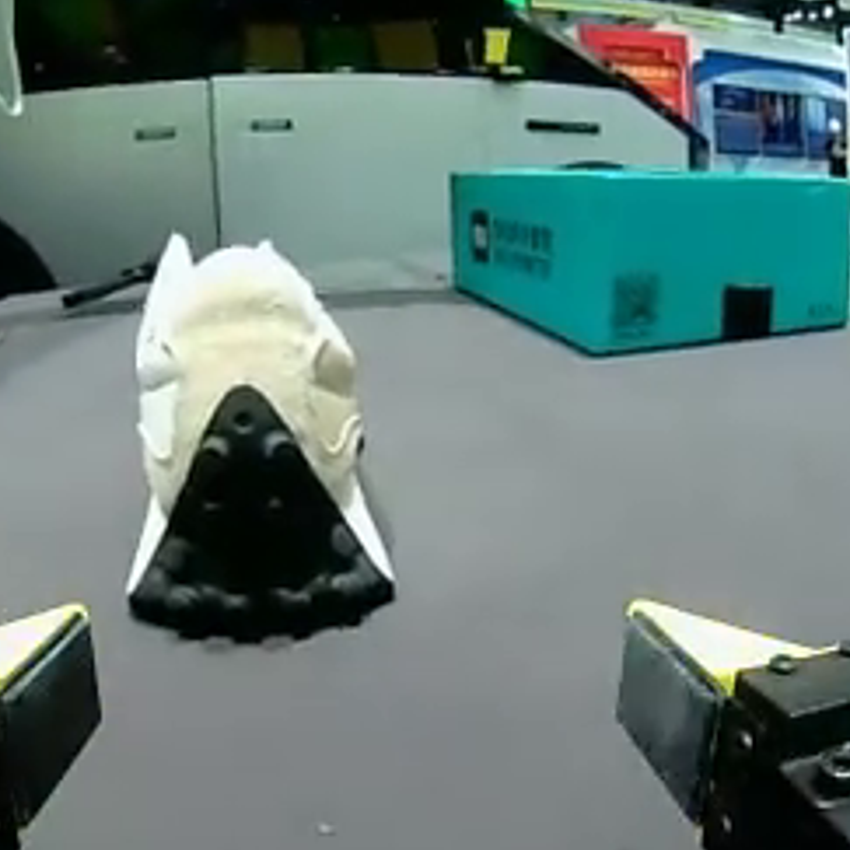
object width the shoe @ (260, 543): 7 cm
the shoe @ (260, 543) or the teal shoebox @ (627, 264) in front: the shoe
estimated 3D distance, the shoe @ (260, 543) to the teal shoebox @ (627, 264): 41 cm
